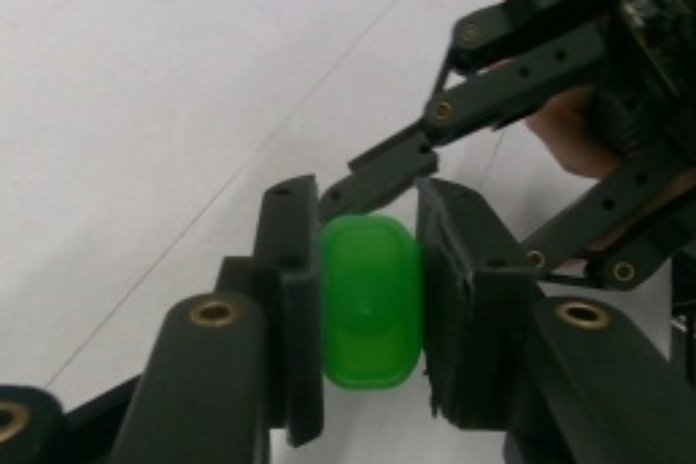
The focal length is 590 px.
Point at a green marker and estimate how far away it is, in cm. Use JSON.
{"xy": [370, 263], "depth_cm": 9.9}
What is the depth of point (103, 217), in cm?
20.0
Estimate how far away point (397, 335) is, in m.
0.099
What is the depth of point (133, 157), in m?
0.219
